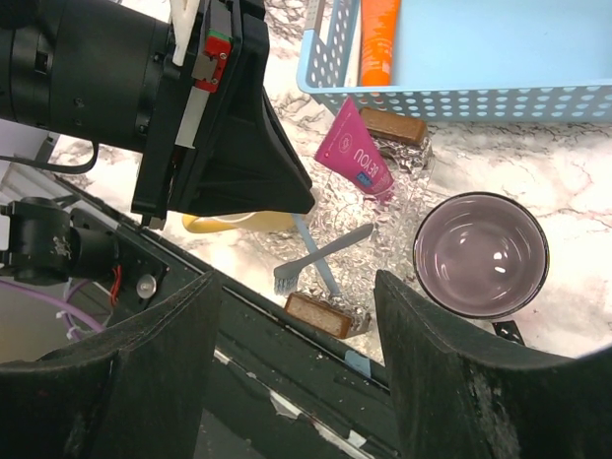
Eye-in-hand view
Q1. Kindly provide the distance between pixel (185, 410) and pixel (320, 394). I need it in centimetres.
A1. 30.4

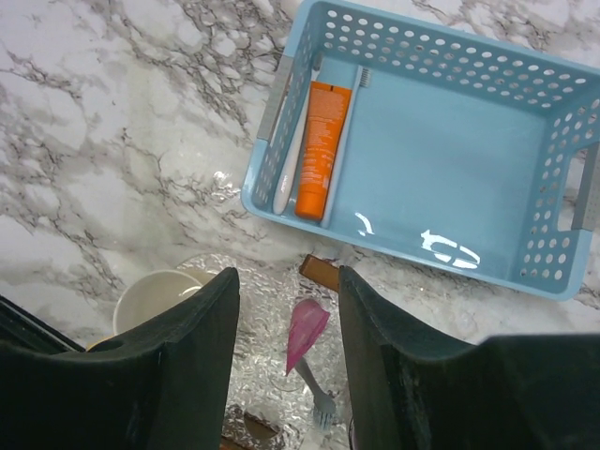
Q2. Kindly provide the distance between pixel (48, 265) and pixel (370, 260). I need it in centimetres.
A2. 34.6

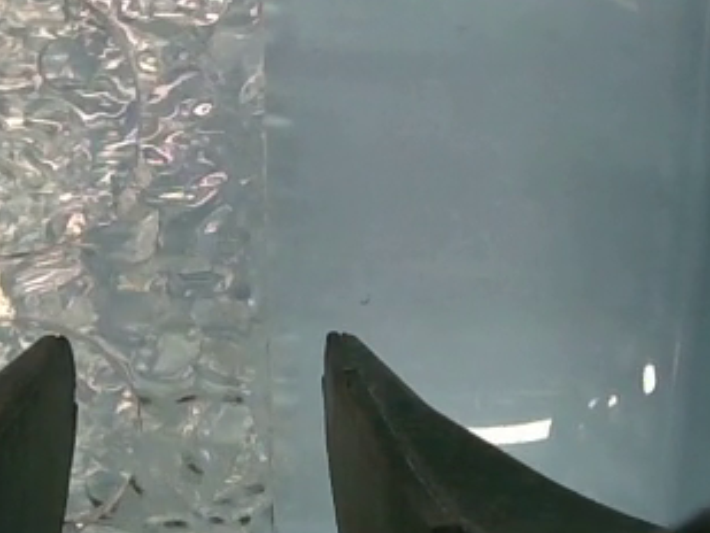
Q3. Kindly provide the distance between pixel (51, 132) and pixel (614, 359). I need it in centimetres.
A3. 14.2

